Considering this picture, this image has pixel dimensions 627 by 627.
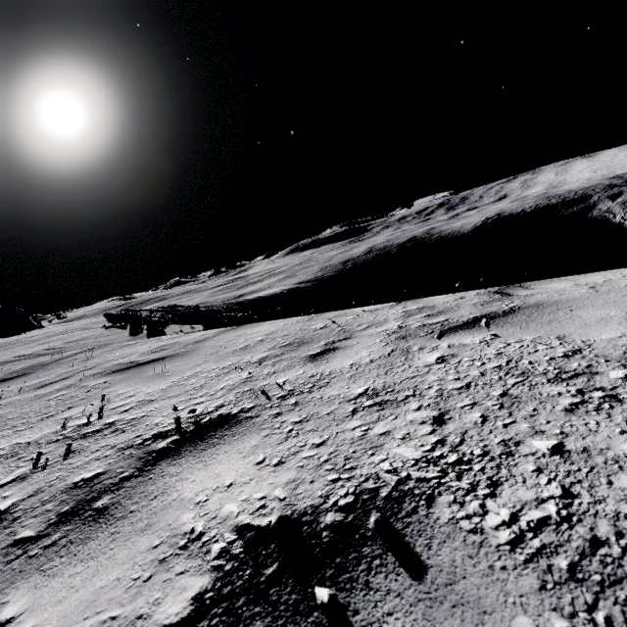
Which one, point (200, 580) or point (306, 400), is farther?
point (306, 400)

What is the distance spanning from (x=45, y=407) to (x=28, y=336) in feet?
101

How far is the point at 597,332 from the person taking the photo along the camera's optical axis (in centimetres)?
176

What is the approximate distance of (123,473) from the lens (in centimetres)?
142

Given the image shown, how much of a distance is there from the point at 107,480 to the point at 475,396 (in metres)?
1.68

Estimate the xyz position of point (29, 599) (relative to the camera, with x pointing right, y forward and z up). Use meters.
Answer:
(-0.82, 0.90, -0.82)

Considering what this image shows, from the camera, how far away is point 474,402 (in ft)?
4.32

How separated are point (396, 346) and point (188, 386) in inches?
71.3

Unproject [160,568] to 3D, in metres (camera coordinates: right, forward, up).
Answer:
(-0.43, 0.88, -0.72)

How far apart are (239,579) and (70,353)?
8.53 m

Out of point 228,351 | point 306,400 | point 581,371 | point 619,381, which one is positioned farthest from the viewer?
point 228,351

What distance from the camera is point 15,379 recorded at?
5734 millimetres

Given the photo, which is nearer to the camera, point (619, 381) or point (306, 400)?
point (619, 381)

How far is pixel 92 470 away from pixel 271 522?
1181 mm

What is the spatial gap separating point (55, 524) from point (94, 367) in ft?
14.0

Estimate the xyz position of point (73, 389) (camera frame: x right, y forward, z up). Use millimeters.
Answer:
(-2852, 3732, -904)

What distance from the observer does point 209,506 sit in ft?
3.51

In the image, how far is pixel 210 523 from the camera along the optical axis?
992mm

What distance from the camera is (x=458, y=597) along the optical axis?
2.05ft

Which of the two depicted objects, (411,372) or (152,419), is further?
(152,419)

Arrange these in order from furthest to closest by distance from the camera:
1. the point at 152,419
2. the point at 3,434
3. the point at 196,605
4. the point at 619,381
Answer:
the point at 3,434 > the point at 152,419 > the point at 619,381 > the point at 196,605

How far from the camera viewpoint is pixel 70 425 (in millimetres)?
2408

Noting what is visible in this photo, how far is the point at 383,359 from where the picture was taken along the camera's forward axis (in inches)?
86.9
